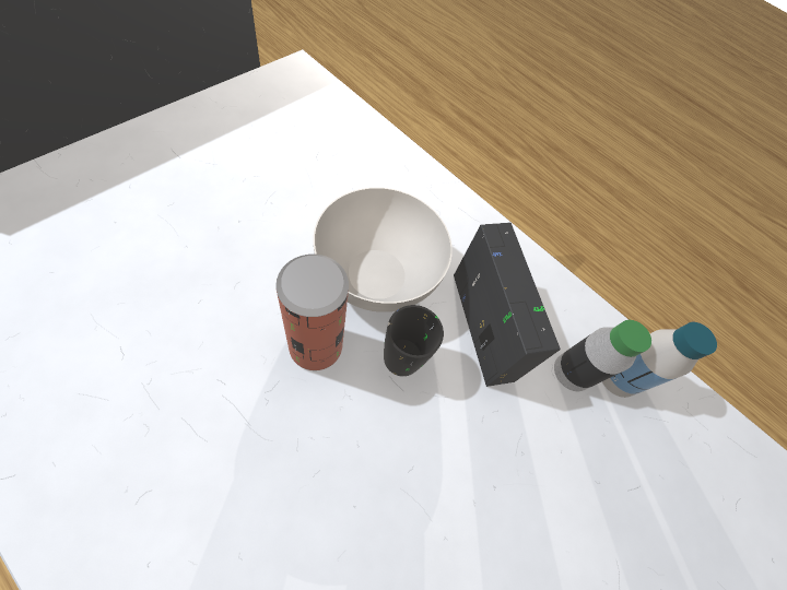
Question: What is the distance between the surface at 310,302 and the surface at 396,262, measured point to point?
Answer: Roughly 19.8 centimeters

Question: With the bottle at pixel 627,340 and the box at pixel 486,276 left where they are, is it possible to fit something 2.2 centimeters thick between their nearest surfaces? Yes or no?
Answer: Yes

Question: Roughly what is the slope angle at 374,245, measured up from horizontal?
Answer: Roughly 36°

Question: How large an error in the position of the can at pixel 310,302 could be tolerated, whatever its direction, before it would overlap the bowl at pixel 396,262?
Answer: Roughly 1.2 centimeters

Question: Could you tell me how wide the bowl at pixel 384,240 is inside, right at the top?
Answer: Roughly 13.6 centimeters

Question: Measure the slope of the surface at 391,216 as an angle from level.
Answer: Roughly 61°

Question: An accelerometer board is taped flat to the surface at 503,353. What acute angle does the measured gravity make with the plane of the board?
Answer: Roughly 0°

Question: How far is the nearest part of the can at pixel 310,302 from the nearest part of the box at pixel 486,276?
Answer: Roughly 13.9 centimeters

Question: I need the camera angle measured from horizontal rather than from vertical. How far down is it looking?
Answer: Roughly 61°

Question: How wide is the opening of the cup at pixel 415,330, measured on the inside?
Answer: Roughly 4.6 centimeters

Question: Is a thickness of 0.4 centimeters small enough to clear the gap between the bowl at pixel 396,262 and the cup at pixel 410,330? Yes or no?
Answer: Yes

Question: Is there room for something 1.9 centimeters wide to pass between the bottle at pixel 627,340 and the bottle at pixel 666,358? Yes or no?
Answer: No

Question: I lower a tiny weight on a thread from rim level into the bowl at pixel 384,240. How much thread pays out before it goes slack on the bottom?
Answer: Roughly 6.4 centimeters

